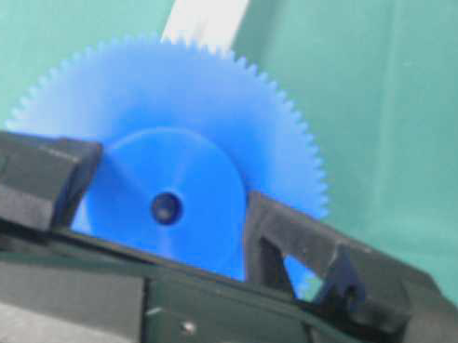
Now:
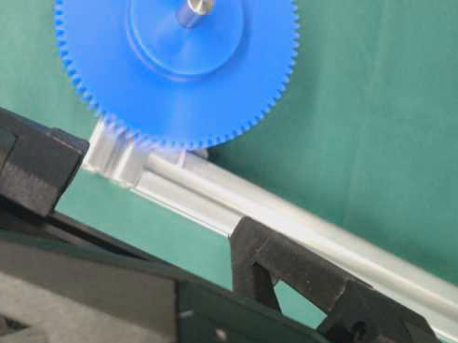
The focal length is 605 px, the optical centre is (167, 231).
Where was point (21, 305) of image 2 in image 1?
moved
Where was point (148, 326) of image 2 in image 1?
moved
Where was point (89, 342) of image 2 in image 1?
moved
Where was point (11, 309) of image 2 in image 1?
moved
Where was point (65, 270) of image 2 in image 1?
moved
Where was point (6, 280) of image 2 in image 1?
moved
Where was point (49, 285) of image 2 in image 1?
moved
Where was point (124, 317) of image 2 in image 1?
moved
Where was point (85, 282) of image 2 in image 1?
moved
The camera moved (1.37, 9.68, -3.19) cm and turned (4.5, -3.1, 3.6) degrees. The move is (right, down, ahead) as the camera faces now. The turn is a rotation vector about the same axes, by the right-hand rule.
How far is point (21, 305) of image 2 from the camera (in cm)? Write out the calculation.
Match in image 1: it moved, so can't triangulate
Depth by eye ≈ 9.2 cm
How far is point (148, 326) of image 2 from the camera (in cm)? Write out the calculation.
Match in image 1: it moved, so can't triangulate
Depth by eye ≈ 9.0 cm
